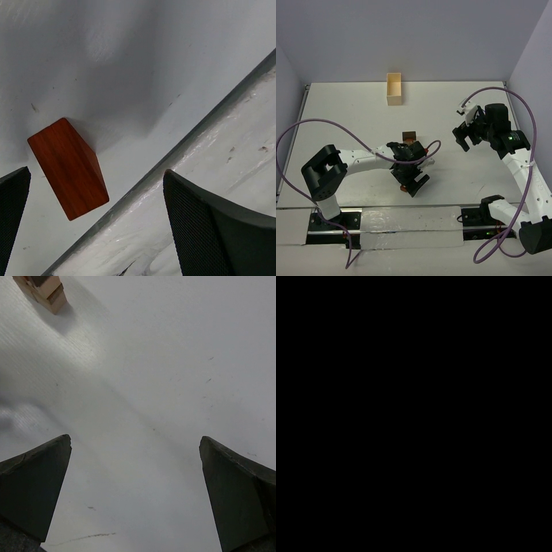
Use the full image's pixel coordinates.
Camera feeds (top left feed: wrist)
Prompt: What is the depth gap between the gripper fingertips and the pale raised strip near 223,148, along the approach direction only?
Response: 0.039 meters.

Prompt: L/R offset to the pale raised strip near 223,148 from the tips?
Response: 0.105 meters right.

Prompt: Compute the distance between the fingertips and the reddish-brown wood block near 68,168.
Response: 0.018 meters.

